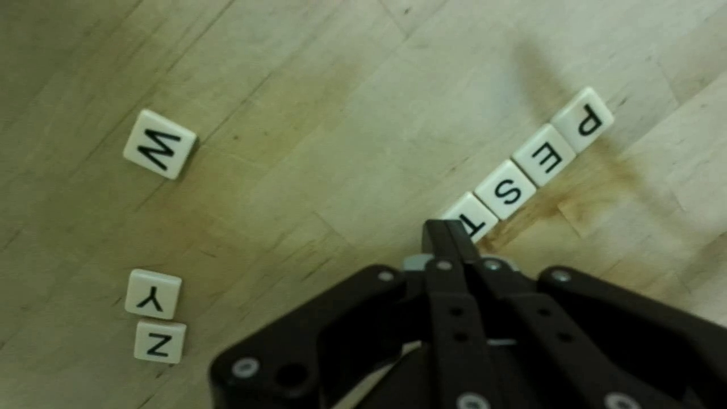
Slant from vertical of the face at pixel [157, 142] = 89 deg
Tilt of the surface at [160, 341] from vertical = 89 deg
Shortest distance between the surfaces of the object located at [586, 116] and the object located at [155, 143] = 131 millimeters
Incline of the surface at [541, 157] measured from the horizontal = 6 deg
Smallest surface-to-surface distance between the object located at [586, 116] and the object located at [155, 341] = 169 millimeters
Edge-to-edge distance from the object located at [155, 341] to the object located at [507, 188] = 132 millimeters
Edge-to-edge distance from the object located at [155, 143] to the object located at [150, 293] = 41 millimeters
